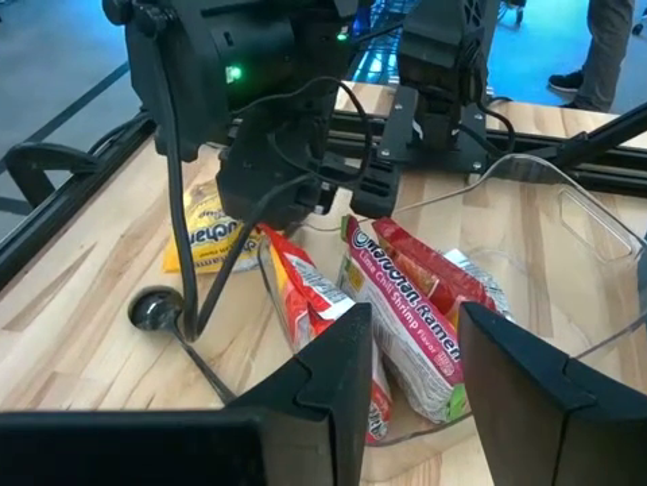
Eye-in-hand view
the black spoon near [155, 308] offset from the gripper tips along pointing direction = 229 millimetres
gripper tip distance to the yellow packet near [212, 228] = 317 millimetres
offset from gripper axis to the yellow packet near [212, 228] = left by 159 millimetres; down by 60 millimetres
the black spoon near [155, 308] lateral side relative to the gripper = left
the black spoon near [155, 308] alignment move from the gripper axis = left by 201 millimetres; down by 118 millimetres
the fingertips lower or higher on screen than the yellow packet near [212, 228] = lower
